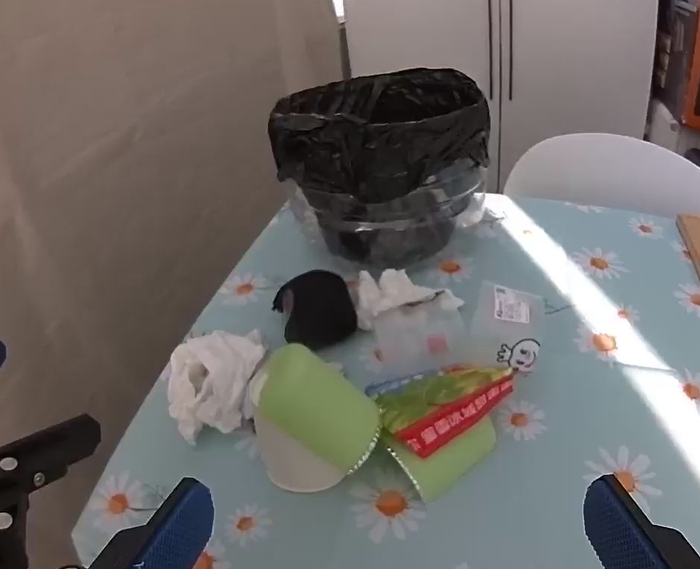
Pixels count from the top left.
**Question:** I want to know how far the spot at (143,141) is from the spot at (598,423).
A: 142.6 cm B: 72.8 cm C: 37.2 cm
**Answer:** B

**Question:** Tell me the distance between the camera and the spot at (540,127).
A: 222.6 cm B: 356.5 cm C: 139.0 cm
**Answer:** C

**Question:** How far is the spot at (548,382) from where the picture was taken?
A: 13.8 cm B: 62.4 cm C: 22.9 cm D: 37.8 cm
**Answer:** D

**Question:** What's the z-distance of the spot at (143,141) from the camera?
A: 280.3 cm B: 66.9 cm C: 137.0 cm
**Answer:** B

